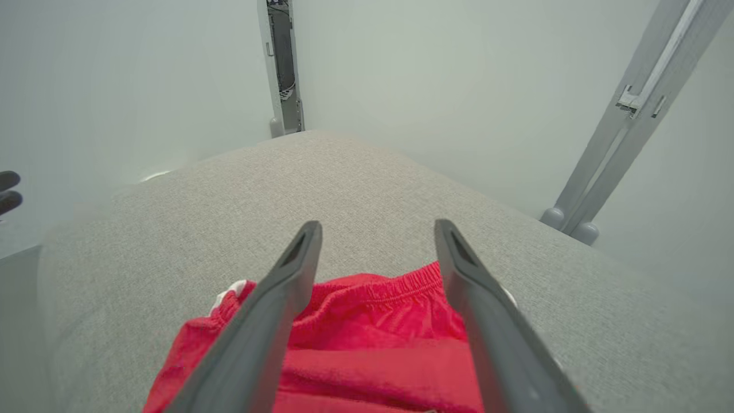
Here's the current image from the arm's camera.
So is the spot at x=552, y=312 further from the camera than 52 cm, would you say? no
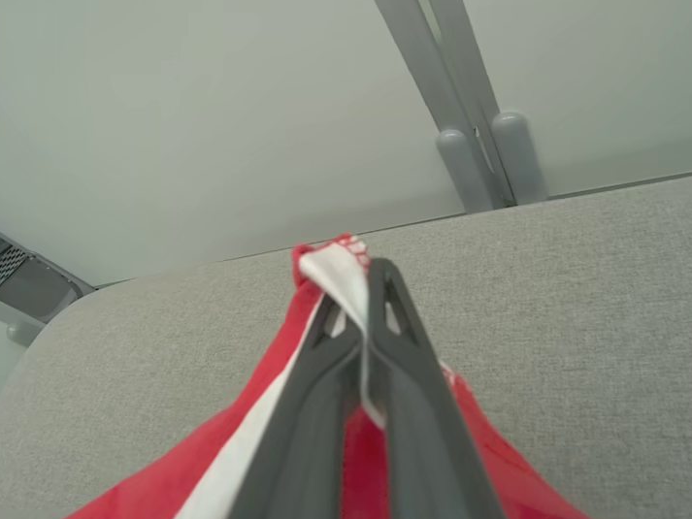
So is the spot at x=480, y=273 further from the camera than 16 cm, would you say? yes
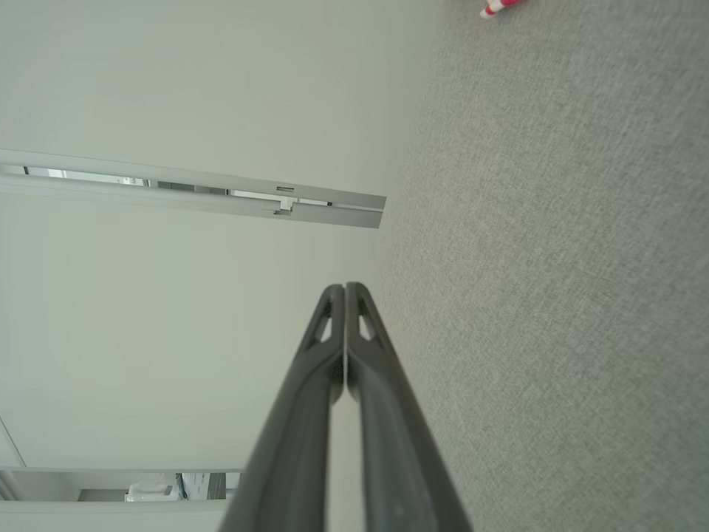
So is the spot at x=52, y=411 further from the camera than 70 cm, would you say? yes
